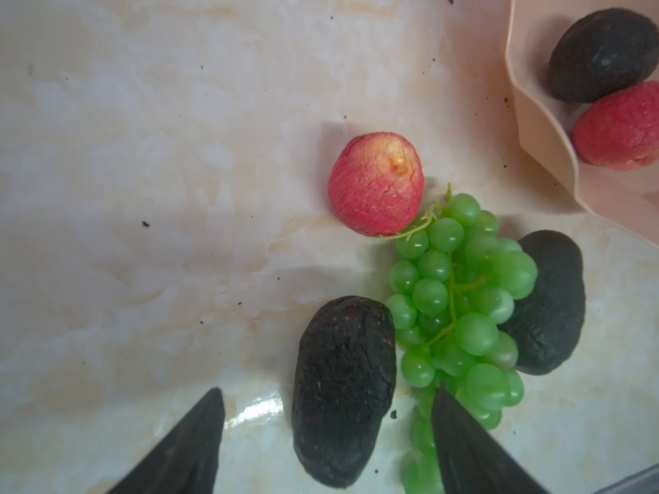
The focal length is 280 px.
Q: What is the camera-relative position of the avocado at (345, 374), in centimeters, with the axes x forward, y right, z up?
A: (12.9, 0.8, -5.6)
